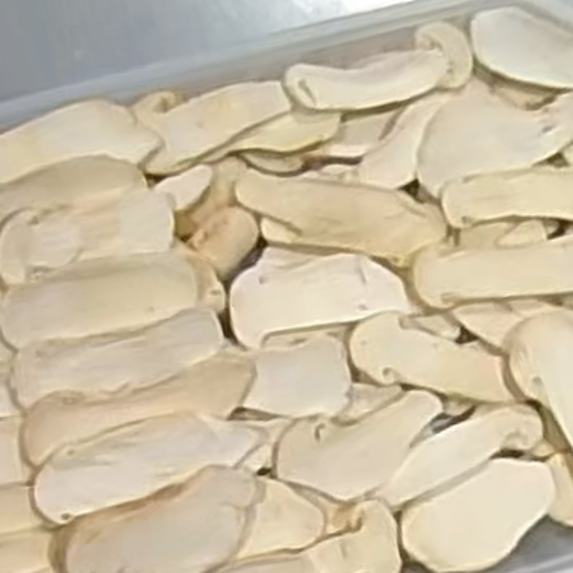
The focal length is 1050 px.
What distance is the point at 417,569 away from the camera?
0.277 meters

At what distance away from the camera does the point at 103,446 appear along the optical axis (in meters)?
0.266

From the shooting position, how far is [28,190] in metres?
0.275

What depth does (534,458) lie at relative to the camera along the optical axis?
0.288 metres

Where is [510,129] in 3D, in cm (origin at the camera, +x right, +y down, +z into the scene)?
(6.3, -4.5, 30.1)

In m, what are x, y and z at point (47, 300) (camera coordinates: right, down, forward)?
(-0.062, 0.004, 0.269)

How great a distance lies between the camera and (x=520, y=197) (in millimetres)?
300

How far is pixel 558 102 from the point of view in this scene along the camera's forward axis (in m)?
0.304

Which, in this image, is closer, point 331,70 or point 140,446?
point 140,446

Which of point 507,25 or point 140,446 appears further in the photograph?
point 507,25

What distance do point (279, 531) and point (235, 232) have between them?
8.0 centimetres

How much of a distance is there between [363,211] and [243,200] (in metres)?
0.034

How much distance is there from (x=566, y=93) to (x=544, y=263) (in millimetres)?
51

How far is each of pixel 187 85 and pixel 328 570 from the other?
0.445ft

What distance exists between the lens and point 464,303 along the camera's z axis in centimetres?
29.1

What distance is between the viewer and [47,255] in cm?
27.2

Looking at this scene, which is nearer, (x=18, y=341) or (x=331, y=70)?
(x=18, y=341)

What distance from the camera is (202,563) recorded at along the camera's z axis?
0.882 feet

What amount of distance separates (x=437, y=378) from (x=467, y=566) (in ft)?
0.157

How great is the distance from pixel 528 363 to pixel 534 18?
100mm

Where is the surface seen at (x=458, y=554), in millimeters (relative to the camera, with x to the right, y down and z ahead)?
(43, 67, 277)
